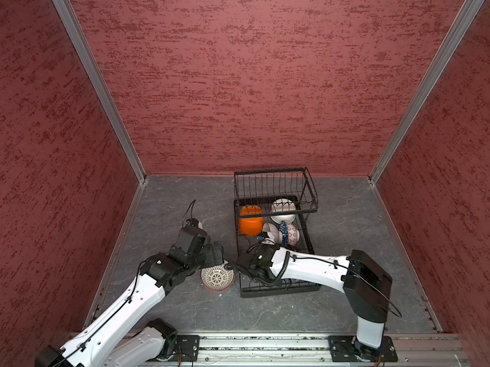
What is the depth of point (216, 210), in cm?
110.4
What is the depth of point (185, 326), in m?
0.80
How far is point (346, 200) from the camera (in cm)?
114.9
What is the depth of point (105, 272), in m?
0.96
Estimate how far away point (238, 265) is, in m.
0.69
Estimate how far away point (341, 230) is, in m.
1.04
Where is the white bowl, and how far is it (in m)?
(289, 218), 1.011 m
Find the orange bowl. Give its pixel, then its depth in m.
(251, 226), 0.972 m
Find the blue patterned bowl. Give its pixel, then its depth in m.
(290, 234), 0.893 m
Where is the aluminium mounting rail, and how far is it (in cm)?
(217, 348), 76.4 cm
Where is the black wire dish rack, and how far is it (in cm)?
(269, 205), 109.0 cm
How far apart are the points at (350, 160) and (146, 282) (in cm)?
106.4
